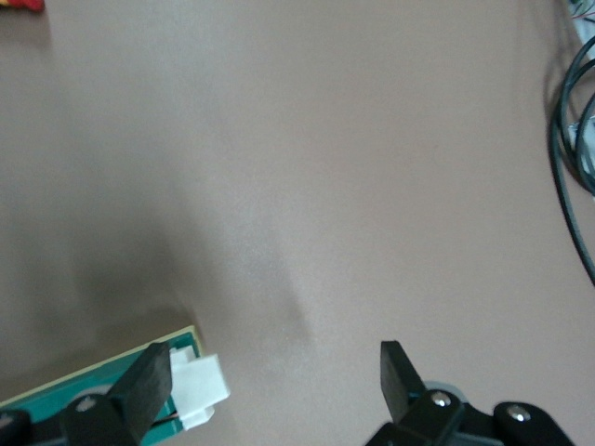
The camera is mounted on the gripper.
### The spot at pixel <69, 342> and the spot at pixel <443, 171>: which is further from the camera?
the spot at pixel <443, 171>

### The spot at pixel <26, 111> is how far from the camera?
around 22.1 cm

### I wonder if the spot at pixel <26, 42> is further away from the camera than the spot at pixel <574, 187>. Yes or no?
no

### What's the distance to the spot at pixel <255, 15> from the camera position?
around 26.4 cm

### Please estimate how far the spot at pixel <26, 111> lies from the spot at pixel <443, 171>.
around 29.5 cm

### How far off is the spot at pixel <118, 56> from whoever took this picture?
around 23.8 cm

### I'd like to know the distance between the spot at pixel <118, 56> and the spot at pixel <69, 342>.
around 18.5 cm

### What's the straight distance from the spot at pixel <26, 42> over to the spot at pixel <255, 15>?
around 15.0 cm

